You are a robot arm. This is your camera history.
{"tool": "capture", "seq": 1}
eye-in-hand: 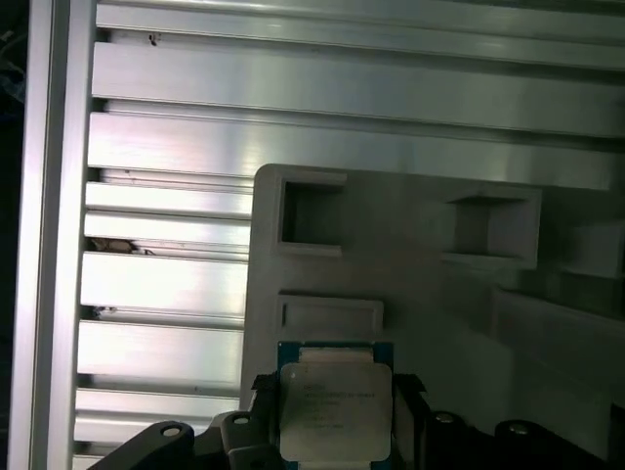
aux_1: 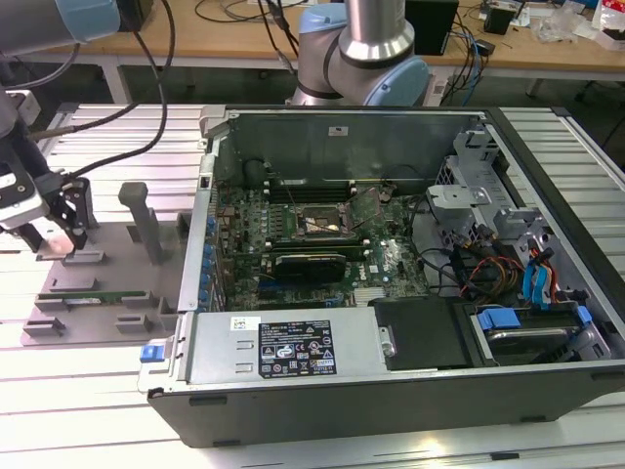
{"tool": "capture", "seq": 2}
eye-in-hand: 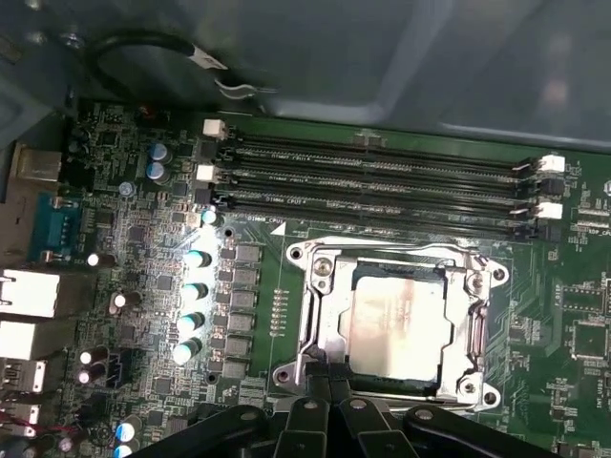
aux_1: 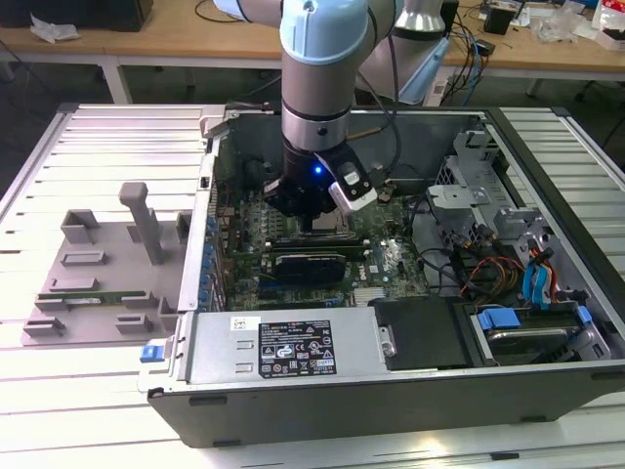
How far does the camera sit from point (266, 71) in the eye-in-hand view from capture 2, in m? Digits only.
0.149

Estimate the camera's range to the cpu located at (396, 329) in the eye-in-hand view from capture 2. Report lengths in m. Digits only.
0.167

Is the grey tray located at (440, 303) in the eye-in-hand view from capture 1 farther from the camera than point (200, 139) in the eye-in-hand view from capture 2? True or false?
true

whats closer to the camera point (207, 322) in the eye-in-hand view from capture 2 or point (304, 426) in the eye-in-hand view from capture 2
point (304, 426) in the eye-in-hand view from capture 2

